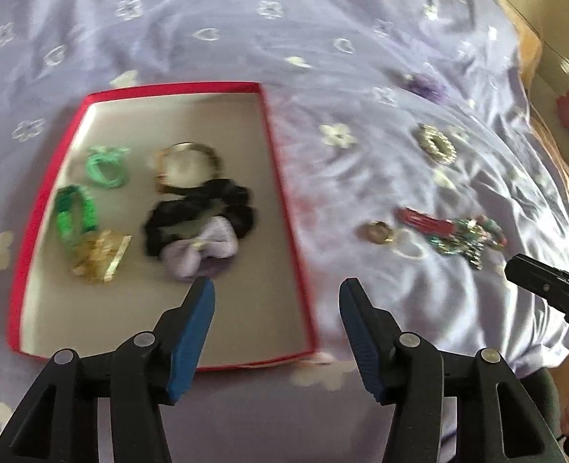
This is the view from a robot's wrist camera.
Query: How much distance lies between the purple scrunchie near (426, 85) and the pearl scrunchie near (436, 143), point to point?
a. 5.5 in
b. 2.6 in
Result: a
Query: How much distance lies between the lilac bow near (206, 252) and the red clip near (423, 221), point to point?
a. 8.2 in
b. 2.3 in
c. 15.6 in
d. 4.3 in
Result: a
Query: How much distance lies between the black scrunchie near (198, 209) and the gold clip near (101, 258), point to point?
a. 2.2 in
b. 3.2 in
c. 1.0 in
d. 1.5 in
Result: b
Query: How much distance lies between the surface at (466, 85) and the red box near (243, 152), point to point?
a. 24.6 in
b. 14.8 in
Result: a
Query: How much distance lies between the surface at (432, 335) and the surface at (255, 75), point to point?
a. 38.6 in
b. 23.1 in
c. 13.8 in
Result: c
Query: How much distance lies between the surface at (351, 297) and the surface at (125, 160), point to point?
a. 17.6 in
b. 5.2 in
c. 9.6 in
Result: c
